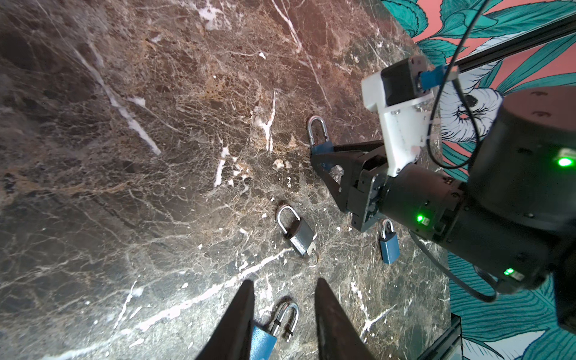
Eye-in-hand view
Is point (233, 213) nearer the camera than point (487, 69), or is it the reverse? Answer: point (233, 213)
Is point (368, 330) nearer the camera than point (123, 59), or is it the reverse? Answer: point (123, 59)
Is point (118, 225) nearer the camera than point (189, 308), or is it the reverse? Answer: point (118, 225)
